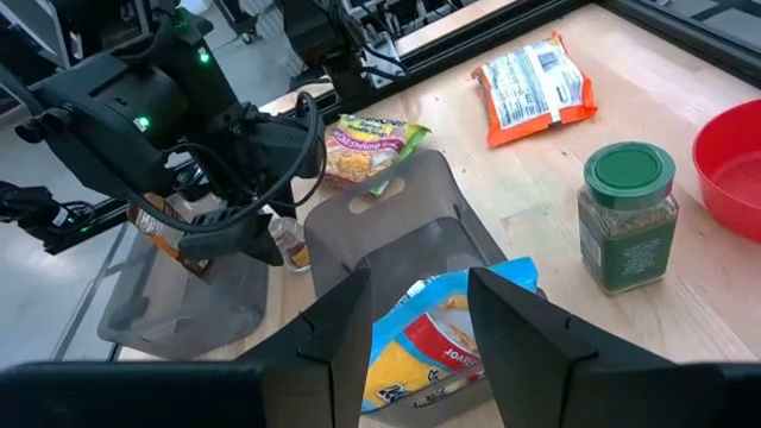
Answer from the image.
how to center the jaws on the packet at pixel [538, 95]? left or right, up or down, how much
158 millimeters to the right and 33 millimeters up
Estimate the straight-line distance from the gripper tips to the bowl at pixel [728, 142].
Roughly 327 millimeters
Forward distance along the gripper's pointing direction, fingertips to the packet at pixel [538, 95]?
Roughly 342 millimeters
